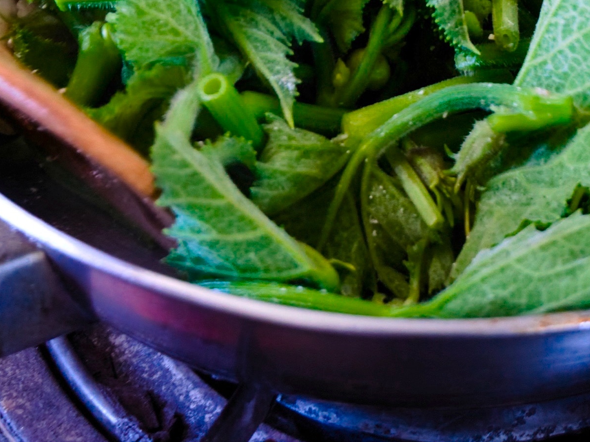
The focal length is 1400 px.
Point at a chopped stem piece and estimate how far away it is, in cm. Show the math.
Pixel: (229, 109)
Endpoints: (203, 77), (261, 146)
Size in the image = √((261 - 203)² + (146 - 77)²) = 90 px
Real size ≈ 2.3 cm
Distance = focal length · real size / size in the image = 1400 · 2.3 / 90 = 35.8 cm
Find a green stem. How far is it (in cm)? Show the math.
Pixel: (437, 111)
Endpoints: (343, 168), (565, 97)
Size in the image = √((565 - 343)² + (168 - 97)²) = 233 px
Real size ≈ 6.1 cm
Distance = focal length · real size / size in the image = 1400 · 6.1 / 233 = 36.7 cm
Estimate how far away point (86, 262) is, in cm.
33.2
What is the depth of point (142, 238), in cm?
37.7
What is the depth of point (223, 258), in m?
0.344
